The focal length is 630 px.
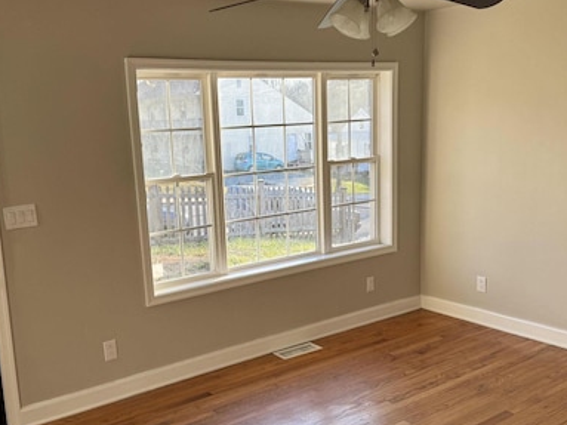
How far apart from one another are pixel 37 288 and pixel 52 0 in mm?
1501

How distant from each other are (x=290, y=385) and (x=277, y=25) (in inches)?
89.9

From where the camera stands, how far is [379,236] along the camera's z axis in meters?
5.00

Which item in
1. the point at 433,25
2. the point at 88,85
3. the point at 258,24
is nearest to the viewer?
the point at 88,85

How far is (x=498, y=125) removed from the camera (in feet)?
14.8

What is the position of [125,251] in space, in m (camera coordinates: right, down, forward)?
(-0.92, 0.22, 3.64)

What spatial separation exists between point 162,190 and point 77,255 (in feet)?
2.20

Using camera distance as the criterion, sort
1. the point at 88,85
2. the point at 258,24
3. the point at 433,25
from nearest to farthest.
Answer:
1. the point at 88,85
2. the point at 258,24
3. the point at 433,25

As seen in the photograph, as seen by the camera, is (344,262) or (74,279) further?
(344,262)

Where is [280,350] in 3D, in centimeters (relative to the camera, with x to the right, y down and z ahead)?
(-2, 96, 436)

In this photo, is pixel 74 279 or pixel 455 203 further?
pixel 455 203

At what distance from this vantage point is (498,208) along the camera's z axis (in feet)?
15.0

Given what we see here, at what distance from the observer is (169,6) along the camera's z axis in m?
3.67

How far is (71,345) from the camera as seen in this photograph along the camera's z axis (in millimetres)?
3497

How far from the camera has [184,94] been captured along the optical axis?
390 centimetres

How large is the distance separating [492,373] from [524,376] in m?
0.19

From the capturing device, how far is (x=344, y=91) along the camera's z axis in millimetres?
4666

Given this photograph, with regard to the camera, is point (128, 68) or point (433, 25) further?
point (433, 25)

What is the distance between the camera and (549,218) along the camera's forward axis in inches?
168

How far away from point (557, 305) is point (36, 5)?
369 cm

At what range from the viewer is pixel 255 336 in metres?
4.27

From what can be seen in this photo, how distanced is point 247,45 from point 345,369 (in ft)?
7.05

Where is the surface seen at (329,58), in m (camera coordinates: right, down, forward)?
(0.31, -1.05, 4.42)
